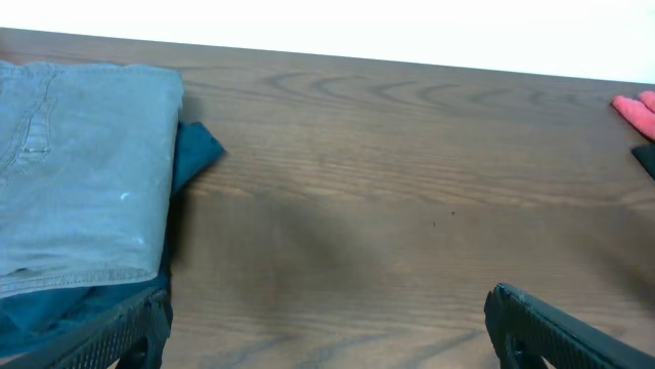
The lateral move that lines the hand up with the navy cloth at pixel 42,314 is 10.1 inches left.
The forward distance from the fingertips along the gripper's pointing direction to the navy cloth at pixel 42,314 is 5.6 inches.
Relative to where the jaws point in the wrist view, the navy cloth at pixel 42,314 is 6.3 inches down.
